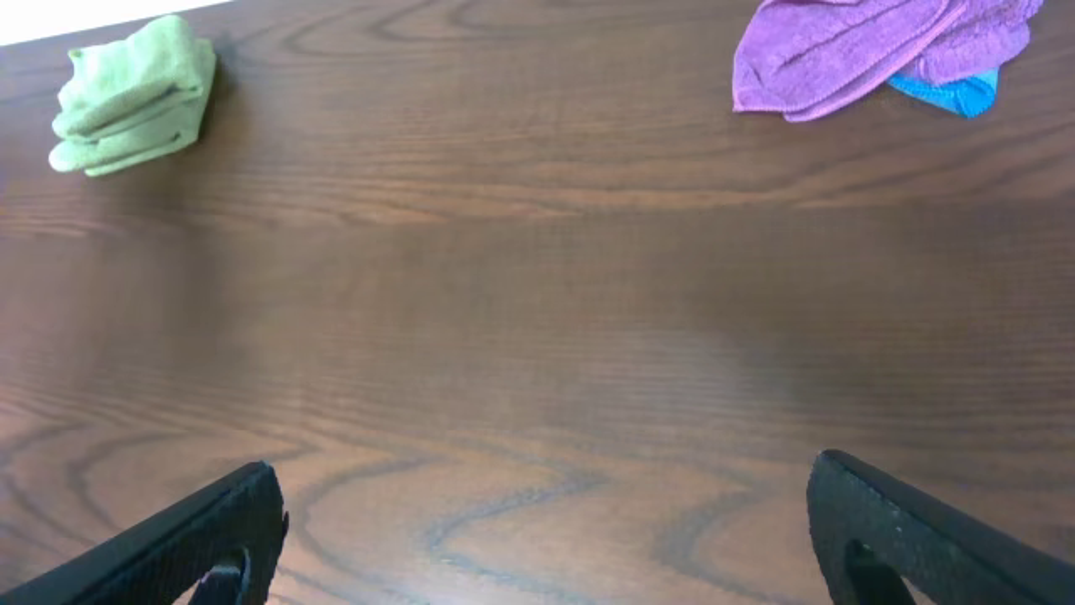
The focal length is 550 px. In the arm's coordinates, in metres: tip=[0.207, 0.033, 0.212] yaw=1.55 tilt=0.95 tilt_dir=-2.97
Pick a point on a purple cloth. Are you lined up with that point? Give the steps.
Purple cloth: at (823, 47)
Spot straight below the gripper: (644, 562)
Gap right in the picture ≈ 0.148 m
Gap up in the picture ≈ 0.305 m
Picture right, in the arm's axes = (cos(yaw), sin(yaw)) = (cos(1.55), sin(1.55)) = (0.021, 1.000)
Picture up, in the arm's axes = (-sin(yaw), cos(yaw)) = (-1.000, 0.021)
Move = gap right · picture right + gap up · picture up = 0.148 · (0.021, 1.000) + 0.305 · (-1.000, 0.021) = (-0.302, 0.154) m
Target = tip + move = (0.207, 0.033) + (-0.302, 0.154) = (-0.095, 0.187) m
Length of the move = √((-0.302)² + 0.154²) = 0.339 m
Lined up (within 0.02 m)? 0.339 ≥ 0.02, so no
